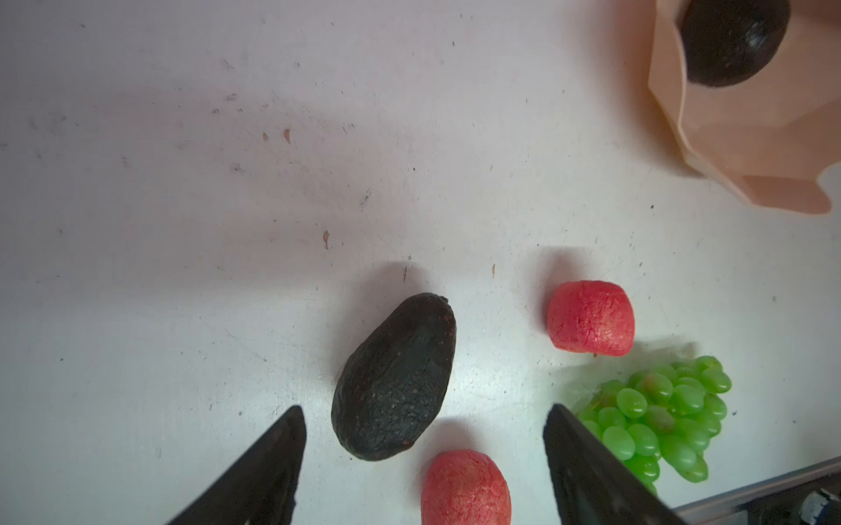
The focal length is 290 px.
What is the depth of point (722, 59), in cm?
22.5
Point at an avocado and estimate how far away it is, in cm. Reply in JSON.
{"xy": [395, 374], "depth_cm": 15.2}
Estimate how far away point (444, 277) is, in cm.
21.0
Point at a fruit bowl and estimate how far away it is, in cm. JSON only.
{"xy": [757, 132], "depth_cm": 27.0}
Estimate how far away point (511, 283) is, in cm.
22.5
